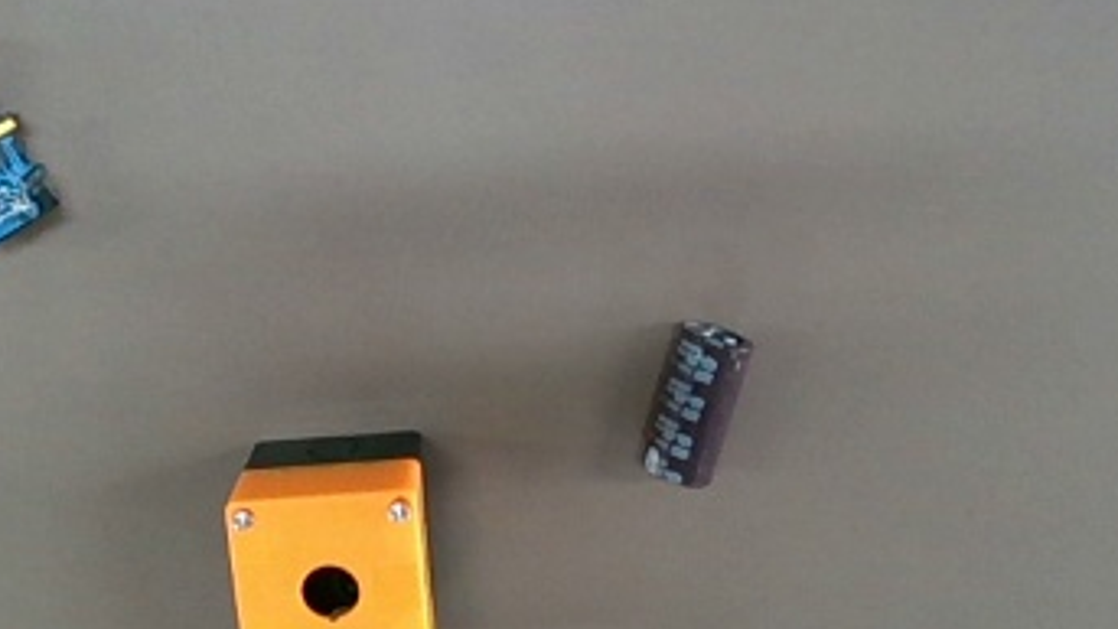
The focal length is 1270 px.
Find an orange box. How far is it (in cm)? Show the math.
Pixel: (327, 510)
Edges: (232, 568), (427, 555)
Apparent size = √((427 − 232)² + (568 − 555)²) = 195 px
True size ≈ 7.3 cm
Depth = focal length × true size ÷ apparent size = 1270 × 7.3 ÷ 195 = 47.5 cm
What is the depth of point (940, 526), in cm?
54.5
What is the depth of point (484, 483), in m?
0.535
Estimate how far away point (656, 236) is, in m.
0.512
